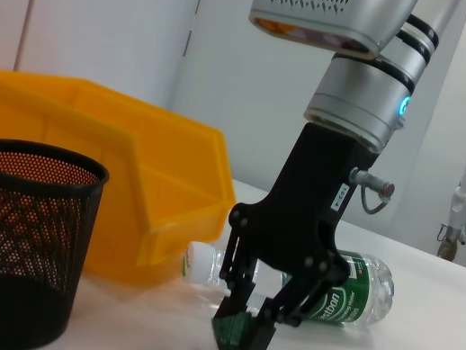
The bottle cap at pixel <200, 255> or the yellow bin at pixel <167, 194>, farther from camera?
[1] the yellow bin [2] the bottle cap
[1] the yellow bin

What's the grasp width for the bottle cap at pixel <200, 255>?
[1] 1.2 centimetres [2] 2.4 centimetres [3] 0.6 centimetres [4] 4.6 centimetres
[2] 2.4 centimetres

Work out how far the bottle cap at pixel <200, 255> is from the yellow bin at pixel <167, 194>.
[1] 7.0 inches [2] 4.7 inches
[2] 4.7 inches

